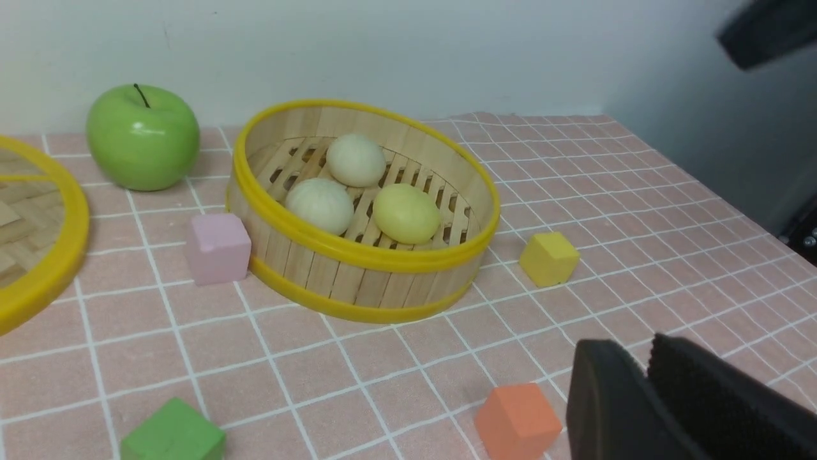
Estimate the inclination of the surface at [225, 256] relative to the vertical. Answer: 3 degrees
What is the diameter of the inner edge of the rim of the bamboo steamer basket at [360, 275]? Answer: 21.4 cm
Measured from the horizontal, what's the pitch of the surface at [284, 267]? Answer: 89 degrees
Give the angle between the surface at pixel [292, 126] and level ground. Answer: 90 degrees
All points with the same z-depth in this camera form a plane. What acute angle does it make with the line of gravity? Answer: 35 degrees
